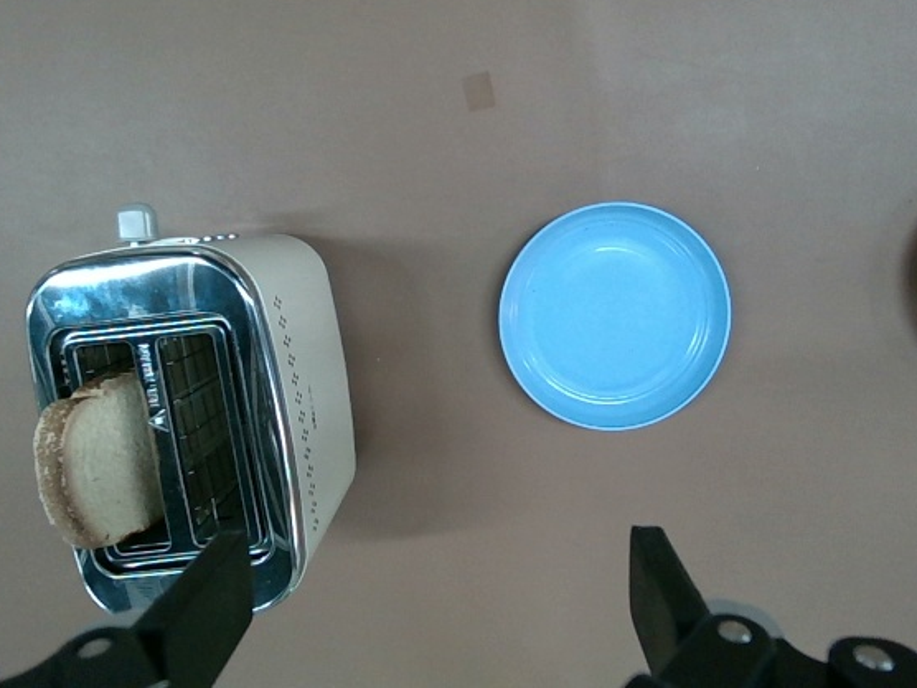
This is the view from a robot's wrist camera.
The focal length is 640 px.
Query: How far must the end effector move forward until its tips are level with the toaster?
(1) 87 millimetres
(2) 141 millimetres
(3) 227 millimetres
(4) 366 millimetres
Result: 3
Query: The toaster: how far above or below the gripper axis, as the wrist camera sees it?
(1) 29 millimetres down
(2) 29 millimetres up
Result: 2
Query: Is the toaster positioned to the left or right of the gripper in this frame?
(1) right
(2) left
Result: 2
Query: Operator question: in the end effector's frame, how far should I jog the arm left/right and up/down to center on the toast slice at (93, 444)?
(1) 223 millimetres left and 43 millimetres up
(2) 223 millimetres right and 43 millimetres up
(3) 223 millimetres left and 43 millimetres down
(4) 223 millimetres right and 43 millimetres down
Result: 3
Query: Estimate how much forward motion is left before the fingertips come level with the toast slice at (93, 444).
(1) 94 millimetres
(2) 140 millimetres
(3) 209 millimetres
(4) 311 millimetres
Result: 3
